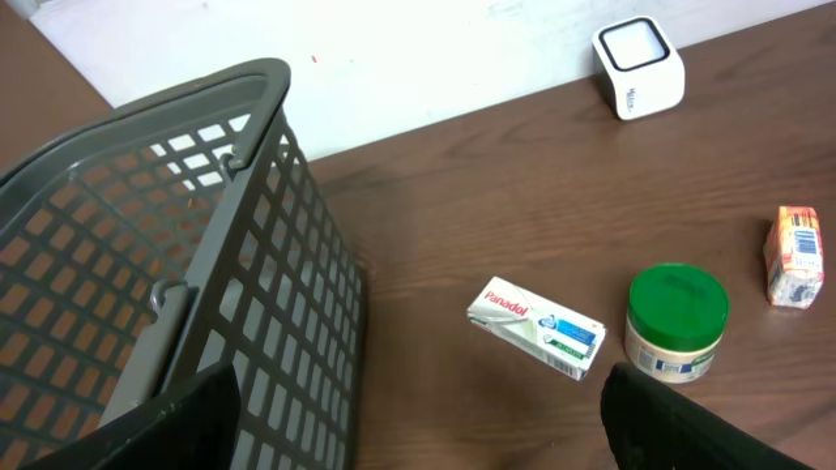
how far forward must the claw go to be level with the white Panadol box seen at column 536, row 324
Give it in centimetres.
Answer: 24.5 centimetres from the fingertips.
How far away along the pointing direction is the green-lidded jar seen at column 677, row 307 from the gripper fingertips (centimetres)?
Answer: 18.2 centimetres ahead.
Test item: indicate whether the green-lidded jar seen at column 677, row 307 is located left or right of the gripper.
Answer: Right, as far as I can tell.
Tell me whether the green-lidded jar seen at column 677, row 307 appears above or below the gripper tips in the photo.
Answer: In the photo, the green-lidded jar seen at column 677, row 307 is above the gripper tips.
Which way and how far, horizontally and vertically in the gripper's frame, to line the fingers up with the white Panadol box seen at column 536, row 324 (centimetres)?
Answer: Go 10.6 centimetres right and 17.4 centimetres down.
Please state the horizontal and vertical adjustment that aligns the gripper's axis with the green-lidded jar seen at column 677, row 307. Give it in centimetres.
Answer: Shift 18.7 centimetres right and 11.0 centimetres down.
